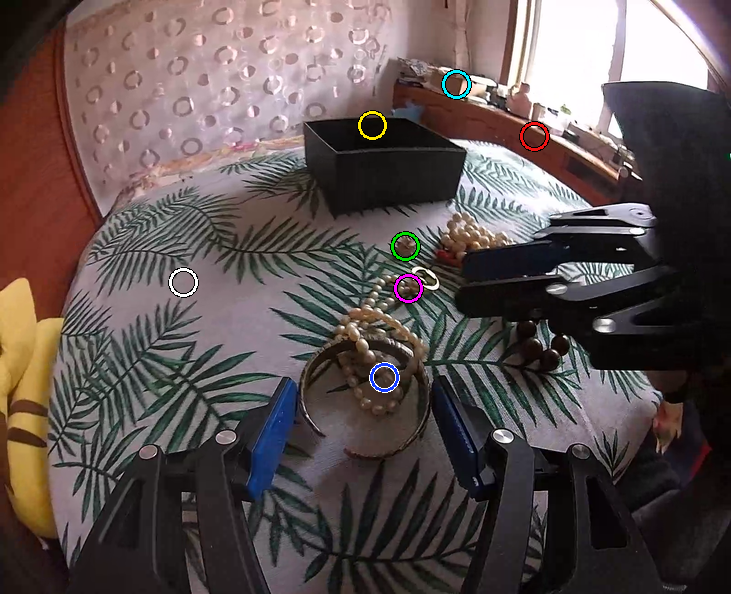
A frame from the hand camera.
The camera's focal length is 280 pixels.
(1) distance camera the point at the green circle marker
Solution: 19.5 cm.
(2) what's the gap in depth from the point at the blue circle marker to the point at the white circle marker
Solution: 3.4 cm.
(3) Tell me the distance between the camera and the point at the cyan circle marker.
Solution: 127.4 cm.
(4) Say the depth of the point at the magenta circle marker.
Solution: 17.8 cm.
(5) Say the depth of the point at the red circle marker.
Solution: 101.5 cm.
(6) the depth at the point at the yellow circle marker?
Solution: 28.1 cm.
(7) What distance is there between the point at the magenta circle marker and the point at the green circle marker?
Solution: 3.5 cm.
